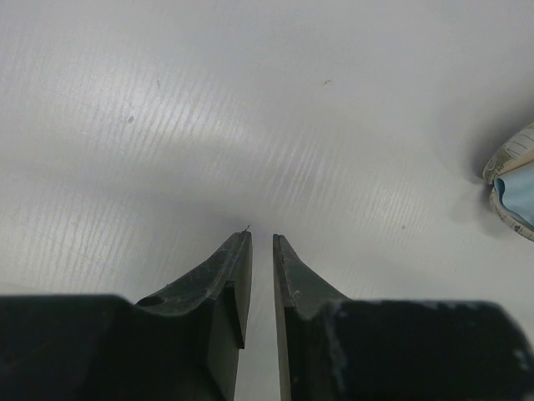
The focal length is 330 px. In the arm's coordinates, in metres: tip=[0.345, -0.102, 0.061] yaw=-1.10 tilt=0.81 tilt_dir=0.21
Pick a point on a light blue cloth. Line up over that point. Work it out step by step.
Light blue cloth: at (514, 187)
Where the gripper would land: (241, 220)
Offset right in the picture ≈ 0.194 m
Offset up in the picture ≈ 0.018 m
Picture right, in the arm's axes = (cos(yaw), sin(yaw)) = (cos(-1.10), sin(-1.10)) = (0.454, -0.891)
Picture up, in the arm's axes = (-sin(yaw), cos(yaw)) = (0.891, 0.454)
Move = offset right × picture right + offset up × picture up = 0.194 × (0.454, -0.891) + 0.018 × (0.891, 0.454) = (0.104, -0.165) m
Target = tip + move = (0.345, -0.102) + (0.104, -0.165) = (0.449, -0.267) m
Length of the move = √(0.104² + (-0.165)²) = 0.195 m
Already lined up (within 0.02 m)? 0.195 ≥ 0.02, so no
